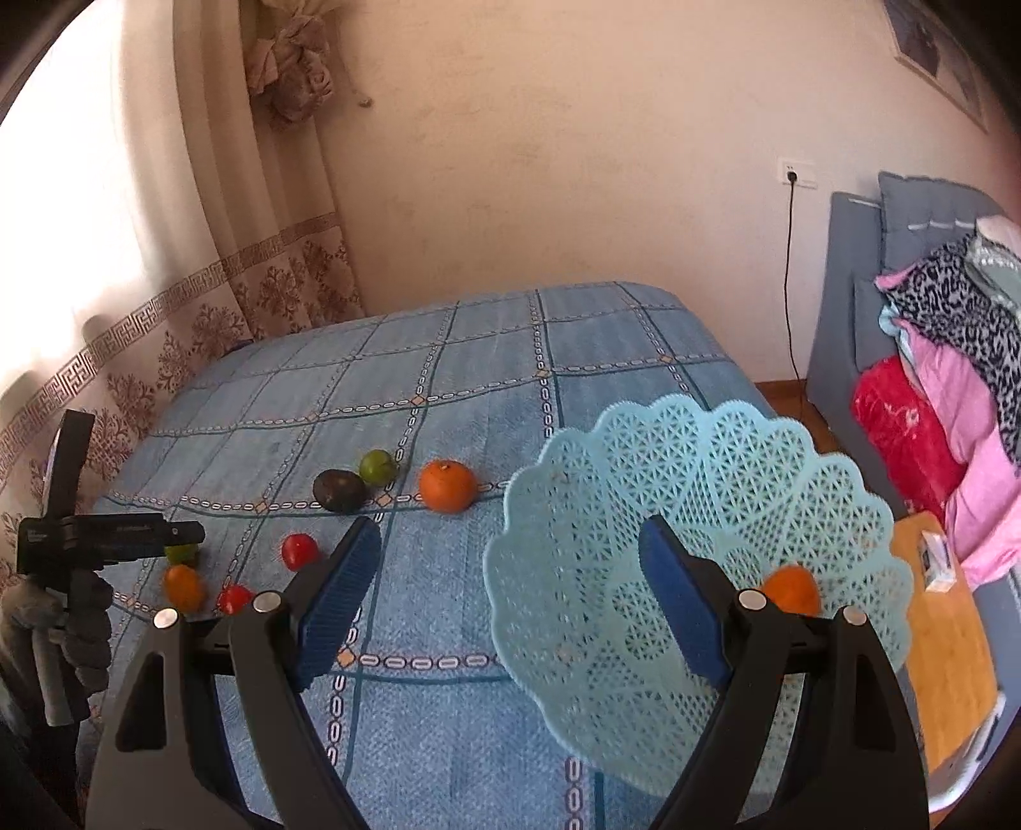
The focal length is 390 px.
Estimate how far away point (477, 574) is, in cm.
22.3
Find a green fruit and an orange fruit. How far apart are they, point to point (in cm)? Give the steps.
Green fruit: at (377, 468), depth: about 28.9 cm
Orange fruit: at (448, 488), depth: about 25.4 cm
Difference in the image plane: about 6.1 cm
Depth difference = 28.9 - 25.4 = 3.5 cm
Total distance = sqrt(difference in the image plane^2 + depth difference^2) = sqrt(6.1^2 + 3.5^2) = 7.0 cm
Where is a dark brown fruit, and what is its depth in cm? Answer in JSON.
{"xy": [342, 491], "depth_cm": 27.4}
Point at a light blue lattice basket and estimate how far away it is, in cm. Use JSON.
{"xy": [739, 482], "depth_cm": 21.3}
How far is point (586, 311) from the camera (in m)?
0.484
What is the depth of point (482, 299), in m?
0.601
